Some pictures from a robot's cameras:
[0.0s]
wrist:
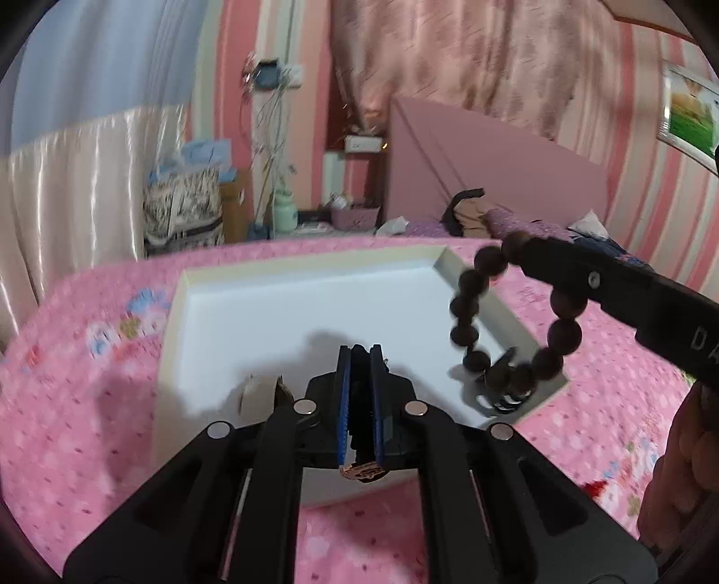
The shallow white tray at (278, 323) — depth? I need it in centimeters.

27.2

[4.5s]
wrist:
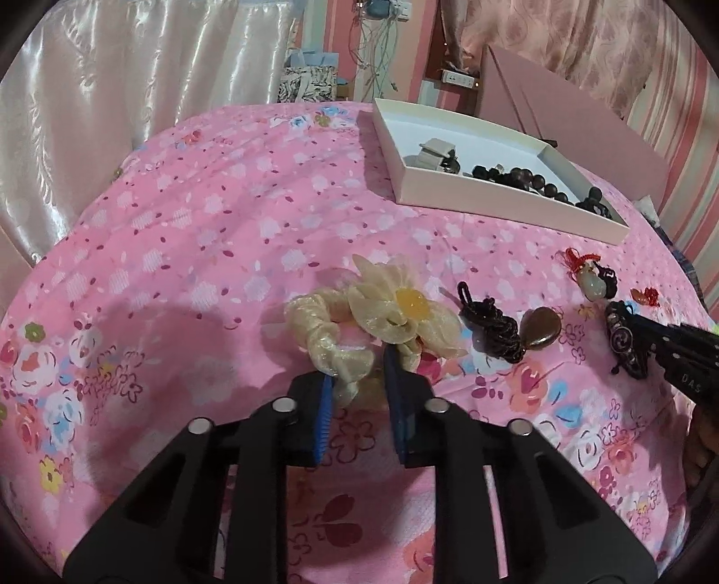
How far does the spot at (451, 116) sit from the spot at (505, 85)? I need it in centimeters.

94.9

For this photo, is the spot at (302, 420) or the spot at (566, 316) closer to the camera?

spot at (302, 420)

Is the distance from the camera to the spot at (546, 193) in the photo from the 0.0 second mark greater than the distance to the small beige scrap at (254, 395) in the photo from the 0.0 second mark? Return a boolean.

true

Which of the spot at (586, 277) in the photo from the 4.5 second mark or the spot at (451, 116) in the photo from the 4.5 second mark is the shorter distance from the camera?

spot at (586, 277) in the photo from the 4.5 second mark

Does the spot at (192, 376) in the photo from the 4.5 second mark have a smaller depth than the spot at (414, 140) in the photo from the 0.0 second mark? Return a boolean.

true

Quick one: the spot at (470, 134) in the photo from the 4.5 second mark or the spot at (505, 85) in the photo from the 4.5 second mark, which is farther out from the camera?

spot at (505, 85) in the photo from the 4.5 second mark

